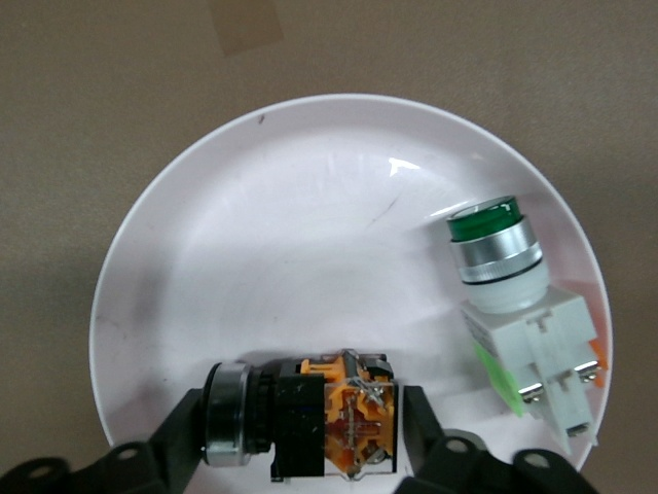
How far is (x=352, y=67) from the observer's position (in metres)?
0.15

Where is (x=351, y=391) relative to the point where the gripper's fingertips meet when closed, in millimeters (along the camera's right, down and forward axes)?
(17, -15, -30)

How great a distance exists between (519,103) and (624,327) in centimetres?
9.8

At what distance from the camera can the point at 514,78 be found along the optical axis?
0.486 ft

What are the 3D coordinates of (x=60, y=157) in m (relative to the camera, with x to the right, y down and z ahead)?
(-0.106, -0.036, 0.154)

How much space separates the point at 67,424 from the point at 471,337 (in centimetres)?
17.0

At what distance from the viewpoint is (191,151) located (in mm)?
133

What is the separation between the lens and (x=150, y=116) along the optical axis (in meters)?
0.15

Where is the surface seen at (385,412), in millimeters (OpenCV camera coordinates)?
(18, 54, 134)

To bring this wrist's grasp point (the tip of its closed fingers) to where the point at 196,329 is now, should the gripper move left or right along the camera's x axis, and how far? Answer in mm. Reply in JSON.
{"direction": "left", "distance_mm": 43}

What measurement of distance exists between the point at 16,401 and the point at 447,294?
0.18 meters

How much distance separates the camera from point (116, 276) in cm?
14.1

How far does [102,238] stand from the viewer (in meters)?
0.16

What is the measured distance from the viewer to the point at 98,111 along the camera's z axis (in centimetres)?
15.2

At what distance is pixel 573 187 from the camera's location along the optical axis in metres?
0.15

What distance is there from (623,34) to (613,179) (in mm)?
53

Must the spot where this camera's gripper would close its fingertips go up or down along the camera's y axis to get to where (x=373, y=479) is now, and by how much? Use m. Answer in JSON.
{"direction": "down", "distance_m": 0.031}

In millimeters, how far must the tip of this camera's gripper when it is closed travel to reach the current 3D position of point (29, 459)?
120

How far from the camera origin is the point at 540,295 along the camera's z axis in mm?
126

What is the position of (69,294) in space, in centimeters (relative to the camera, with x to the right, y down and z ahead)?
(-10.6, 1.7, 15.9)

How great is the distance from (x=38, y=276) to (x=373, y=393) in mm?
140
